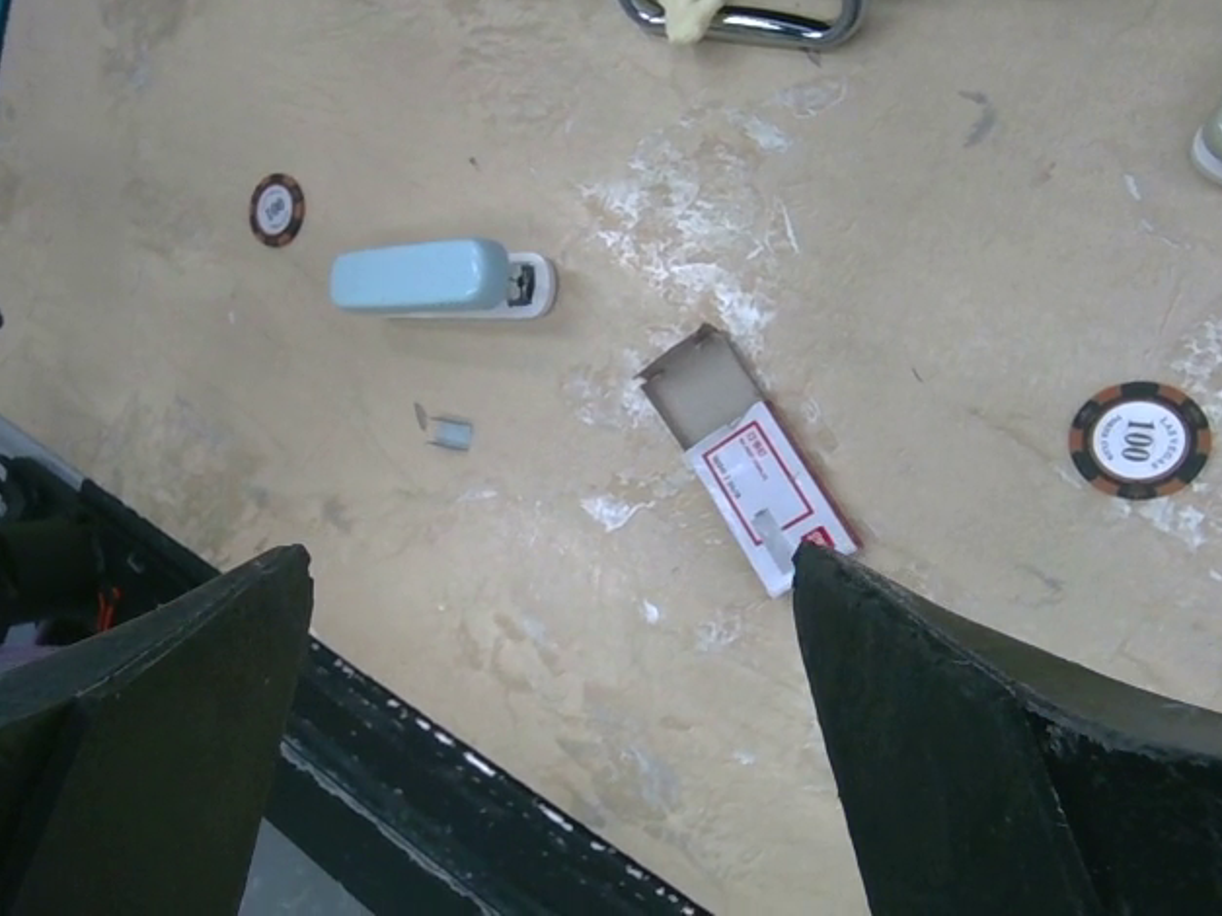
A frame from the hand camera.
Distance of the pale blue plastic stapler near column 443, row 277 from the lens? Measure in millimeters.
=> Around 352 millimeters
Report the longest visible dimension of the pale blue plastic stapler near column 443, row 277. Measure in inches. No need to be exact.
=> Around 4 inches
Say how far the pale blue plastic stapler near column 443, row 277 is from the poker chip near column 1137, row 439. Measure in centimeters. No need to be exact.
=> Around 26 centimeters
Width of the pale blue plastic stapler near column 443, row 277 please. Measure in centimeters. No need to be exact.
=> Around 3 centimeters
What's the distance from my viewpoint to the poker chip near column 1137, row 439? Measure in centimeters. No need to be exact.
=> Around 28 centimeters
